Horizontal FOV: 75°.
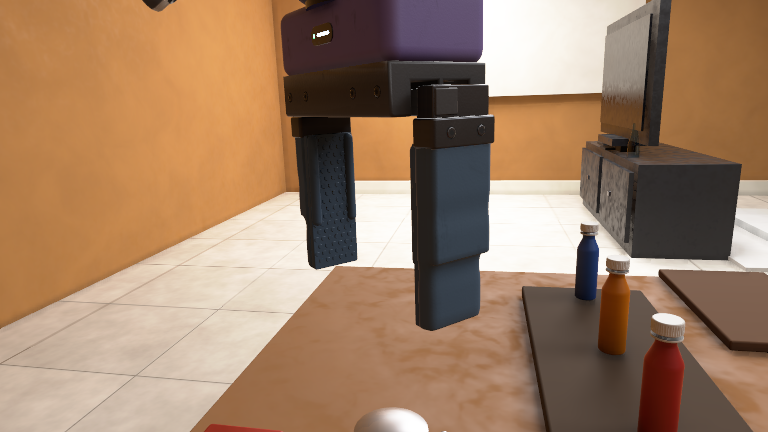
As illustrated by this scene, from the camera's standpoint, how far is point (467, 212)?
0.642 ft

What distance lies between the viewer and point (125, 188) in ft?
10.046

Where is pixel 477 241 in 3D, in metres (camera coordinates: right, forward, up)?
(0.037, 0.200, -0.010)

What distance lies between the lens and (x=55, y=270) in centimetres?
256.9

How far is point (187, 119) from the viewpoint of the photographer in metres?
3.690

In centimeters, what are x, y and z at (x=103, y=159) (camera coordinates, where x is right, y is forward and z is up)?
(-160.5, 288.2, 32.3)

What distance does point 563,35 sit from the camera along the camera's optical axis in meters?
4.575

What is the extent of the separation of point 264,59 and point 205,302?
3.163 m

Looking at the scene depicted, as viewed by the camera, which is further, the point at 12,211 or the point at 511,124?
the point at 511,124

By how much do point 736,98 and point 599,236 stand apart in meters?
2.332

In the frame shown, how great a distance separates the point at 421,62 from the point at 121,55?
3365 mm

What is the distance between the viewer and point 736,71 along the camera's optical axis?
4459mm

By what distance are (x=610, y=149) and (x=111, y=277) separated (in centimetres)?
336.3

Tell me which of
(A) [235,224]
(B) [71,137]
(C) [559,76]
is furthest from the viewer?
(C) [559,76]

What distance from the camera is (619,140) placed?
3345 mm

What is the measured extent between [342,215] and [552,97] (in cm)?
493.0

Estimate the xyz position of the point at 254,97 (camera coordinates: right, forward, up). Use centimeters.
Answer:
(-122.3, 475.5, 111.9)

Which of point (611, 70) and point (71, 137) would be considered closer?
point (71, 137)

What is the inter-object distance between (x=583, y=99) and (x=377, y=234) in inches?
99.82

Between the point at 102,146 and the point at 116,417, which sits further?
the point at 102,146

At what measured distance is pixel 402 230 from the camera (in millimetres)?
3752

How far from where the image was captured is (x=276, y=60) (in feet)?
17.174

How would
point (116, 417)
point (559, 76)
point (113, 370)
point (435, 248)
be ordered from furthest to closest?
point (559, 76) > point (113, 370) > point (116, 417) > point (435, 248)
